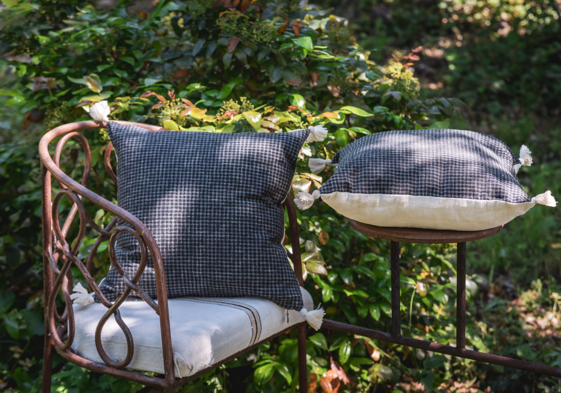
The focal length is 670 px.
Quick one: depth of the rectangular lumbar pillow at [427, 181]? Roughly is fine. Write numbers in words. one hundred forty-one centimetres
Quick one: depth of the white seat cushion at [188, 329]? Roughly is fine. Write numbers in words. one hundred thirty-seven centimetres
Quick one: depth of the stool tabletop at [422, 234]? Roughly is fine. Write numbers in words. one hundred forty-three centimetres
Quick one: depth of the scrolled metal loop at [123, 297]? Roughly is fine. Write numbers in words. one hundred thirty-five centimetres
Quick one: depth of the point at [453, 108]? Roughly is fine. Write numbers in words. one hundred ninety-five centimetres
Quick one: depth of the point at [320, 151]? Roughly is fine. Write numbers in words. one hundred eighty-four centimetres
